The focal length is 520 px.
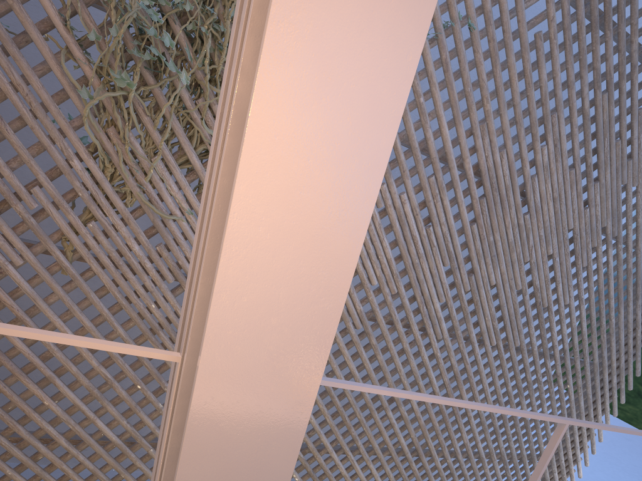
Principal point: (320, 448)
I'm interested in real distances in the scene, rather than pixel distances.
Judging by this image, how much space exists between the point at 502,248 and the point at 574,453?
212cm

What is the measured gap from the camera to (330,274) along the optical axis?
0.57 metres

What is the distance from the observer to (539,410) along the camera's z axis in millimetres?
9769

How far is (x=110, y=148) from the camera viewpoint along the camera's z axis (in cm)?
172

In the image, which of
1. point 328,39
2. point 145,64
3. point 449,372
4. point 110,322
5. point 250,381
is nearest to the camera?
point 328,39

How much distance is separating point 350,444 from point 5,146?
243cm

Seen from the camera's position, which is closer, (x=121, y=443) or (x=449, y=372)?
(x=121, y=443)

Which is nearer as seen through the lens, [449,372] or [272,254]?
[272,254]

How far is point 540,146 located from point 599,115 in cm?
37

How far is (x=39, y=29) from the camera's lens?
155 cm

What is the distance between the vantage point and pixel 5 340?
3.17 metres

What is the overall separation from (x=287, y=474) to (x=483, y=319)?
2496 millimetres

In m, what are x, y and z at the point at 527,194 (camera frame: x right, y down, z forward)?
(1.04, -1.27, 2.59)

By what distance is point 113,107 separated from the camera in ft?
5.47

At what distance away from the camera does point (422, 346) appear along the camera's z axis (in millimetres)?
2759

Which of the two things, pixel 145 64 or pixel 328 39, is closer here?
pixel 328 39

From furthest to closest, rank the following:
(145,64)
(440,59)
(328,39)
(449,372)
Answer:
(449,372) → (440,59) → (145,64) → (328,39)

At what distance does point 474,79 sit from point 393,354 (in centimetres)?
216

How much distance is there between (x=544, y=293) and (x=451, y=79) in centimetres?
130

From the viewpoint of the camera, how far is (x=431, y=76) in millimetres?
2083

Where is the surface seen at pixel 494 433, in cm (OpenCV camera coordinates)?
(118, -10, 350)

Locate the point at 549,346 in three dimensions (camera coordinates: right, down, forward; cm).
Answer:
(211, -94, 475)

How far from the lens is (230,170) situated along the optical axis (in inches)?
21.9
